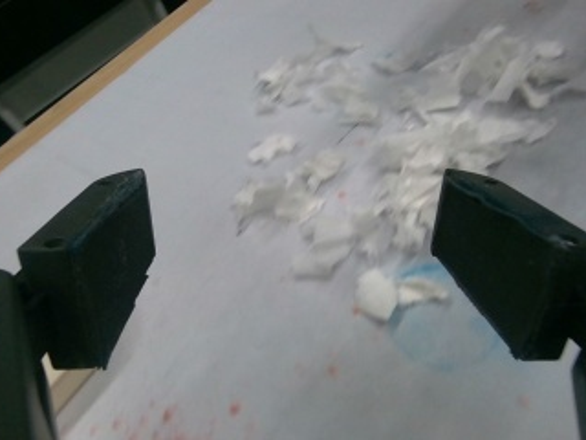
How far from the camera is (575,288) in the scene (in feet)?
0.229

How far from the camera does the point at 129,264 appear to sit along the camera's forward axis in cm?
8.9

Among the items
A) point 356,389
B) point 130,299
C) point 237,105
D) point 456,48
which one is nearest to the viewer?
point 130,299

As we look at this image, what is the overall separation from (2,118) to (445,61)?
1613mm

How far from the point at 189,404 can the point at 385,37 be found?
0.969 ft

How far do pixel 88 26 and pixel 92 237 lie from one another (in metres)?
1.761

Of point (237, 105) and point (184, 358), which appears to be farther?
point (237, 105)

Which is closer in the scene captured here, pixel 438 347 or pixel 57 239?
pixel 57 239

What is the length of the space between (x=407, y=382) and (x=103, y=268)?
5.12 inches

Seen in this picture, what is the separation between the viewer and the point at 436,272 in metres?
0.186

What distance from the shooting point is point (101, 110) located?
0.374 m

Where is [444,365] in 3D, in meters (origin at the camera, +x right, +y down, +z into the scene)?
(0.060, 0.058, 0.161)

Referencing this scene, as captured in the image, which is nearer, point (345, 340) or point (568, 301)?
point (568, 301)

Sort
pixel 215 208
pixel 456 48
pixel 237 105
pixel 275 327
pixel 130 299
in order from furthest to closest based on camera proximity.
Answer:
1. pixel 237 105
2. pixel 456 48
3. pixel 215 208
4. pixel 275 327
5. pixel 130 299

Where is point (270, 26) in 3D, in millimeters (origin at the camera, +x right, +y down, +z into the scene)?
(-23, -190, 387)

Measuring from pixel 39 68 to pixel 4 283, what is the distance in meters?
1.705

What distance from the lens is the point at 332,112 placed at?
27.9cm

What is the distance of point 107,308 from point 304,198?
0.163 metres

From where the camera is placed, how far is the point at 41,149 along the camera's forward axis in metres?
0.361

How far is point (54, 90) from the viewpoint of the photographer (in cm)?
147.0

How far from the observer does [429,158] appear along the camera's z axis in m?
0.206

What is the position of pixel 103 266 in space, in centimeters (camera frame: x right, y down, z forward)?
(-3.8, 0.9, 7.7)

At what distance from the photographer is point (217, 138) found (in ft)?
0.970
